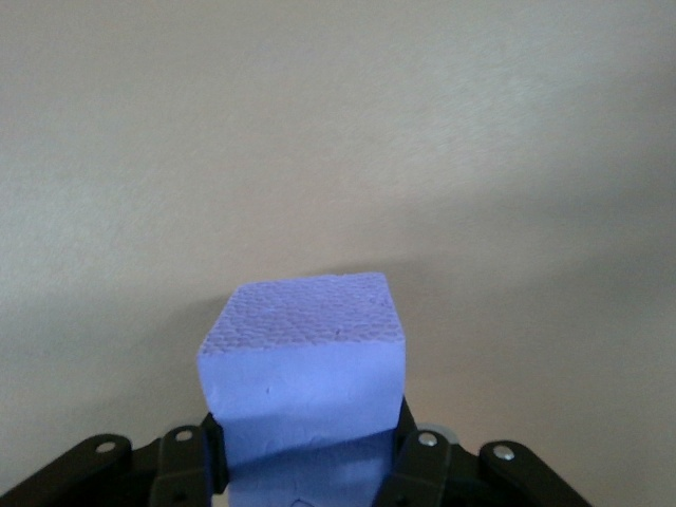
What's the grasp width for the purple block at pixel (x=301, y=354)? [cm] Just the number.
6
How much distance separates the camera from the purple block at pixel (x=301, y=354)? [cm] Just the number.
11
